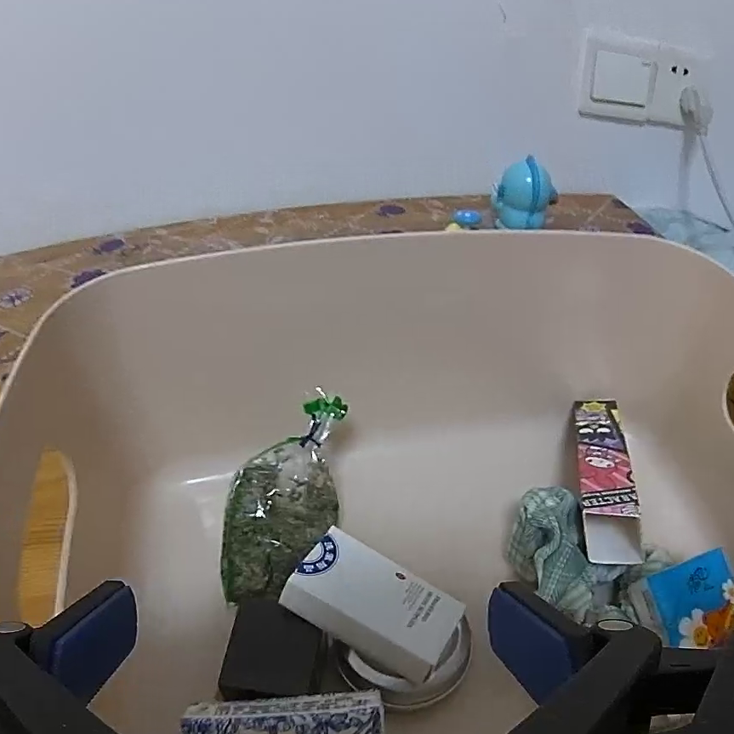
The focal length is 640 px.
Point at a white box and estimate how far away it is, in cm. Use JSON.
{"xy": [355, 594], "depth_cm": 21.9}
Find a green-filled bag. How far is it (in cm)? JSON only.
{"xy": [284, 501], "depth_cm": 26.3}
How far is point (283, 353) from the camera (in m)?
0.280
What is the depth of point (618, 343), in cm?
29.3
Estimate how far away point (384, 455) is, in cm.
32.0
